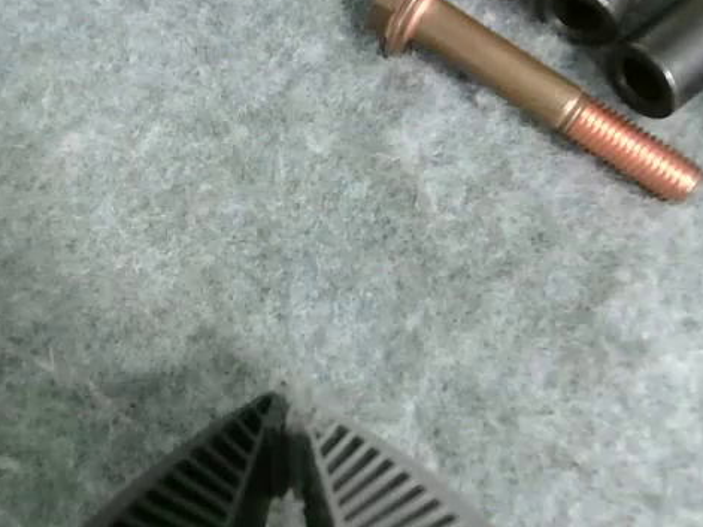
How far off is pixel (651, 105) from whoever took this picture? 13.5 centimeters
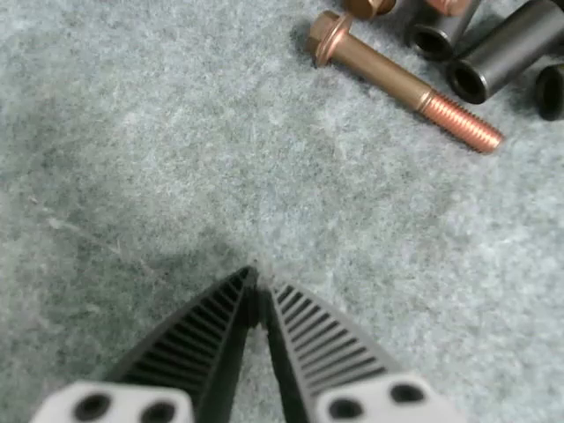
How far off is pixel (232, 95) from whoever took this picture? 14.7 centimeters
